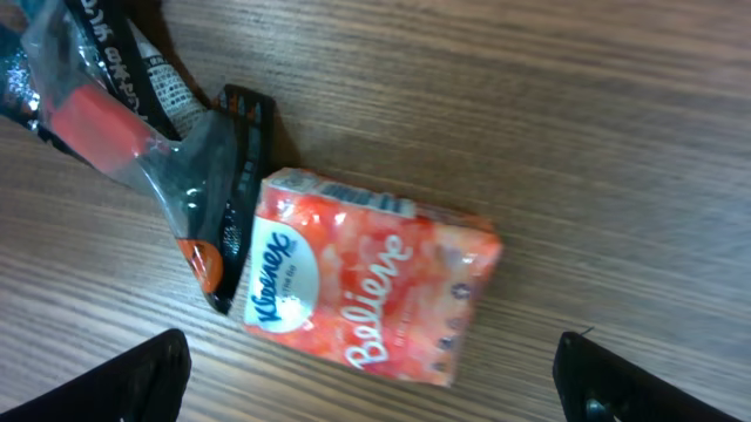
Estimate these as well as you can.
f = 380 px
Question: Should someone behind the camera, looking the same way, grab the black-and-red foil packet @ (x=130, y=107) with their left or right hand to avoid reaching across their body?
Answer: left

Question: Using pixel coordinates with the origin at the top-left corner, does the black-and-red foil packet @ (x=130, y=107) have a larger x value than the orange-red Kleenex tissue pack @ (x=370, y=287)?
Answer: no

